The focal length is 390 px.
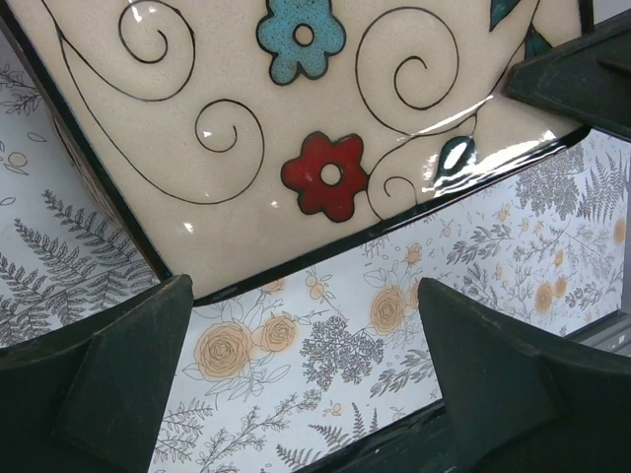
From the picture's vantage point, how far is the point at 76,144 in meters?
0.14

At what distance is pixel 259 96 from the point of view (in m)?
0.15

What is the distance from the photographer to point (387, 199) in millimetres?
171

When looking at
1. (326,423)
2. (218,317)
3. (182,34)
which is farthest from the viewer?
(326,423)

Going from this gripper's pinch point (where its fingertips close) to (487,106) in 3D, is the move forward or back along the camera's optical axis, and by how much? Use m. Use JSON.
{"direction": "forward", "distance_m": 0.022}

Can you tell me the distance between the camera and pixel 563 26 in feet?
0.54

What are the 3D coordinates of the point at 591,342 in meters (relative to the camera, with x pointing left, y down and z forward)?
(-0.415, 0.150, 0.559)

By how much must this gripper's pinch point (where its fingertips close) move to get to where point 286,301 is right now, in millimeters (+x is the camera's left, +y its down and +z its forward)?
(14, 26, 131)

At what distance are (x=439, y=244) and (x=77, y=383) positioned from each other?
331 millimetres

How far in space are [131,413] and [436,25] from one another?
17.5 centimetres

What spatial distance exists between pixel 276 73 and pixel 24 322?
180 millimetres

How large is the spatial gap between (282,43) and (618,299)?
2.245ft

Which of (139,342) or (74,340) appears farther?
(139,342)

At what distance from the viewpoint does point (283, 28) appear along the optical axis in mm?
143

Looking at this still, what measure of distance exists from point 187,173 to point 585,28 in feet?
0.59

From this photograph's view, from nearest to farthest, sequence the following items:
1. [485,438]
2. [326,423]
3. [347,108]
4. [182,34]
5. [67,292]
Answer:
[485,438] → [182,34] → [347,108] → [67,292] → [326,423]

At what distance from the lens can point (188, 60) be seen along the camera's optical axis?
5.40 inches

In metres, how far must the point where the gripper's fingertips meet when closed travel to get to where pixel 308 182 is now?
0.04

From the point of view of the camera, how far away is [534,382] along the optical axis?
7.3 centimetres

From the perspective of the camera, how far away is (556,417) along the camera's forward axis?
67 millimetres

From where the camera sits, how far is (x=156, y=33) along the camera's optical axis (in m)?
0.13

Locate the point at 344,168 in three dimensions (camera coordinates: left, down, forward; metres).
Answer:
(-0.015, -0.030, 0.163)

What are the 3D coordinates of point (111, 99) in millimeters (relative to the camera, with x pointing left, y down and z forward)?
(69, -50, 135)

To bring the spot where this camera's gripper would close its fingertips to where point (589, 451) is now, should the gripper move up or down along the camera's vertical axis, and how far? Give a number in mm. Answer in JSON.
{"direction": "down", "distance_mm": 17}

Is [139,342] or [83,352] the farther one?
[139,342]

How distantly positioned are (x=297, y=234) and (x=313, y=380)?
17.4 centimetres
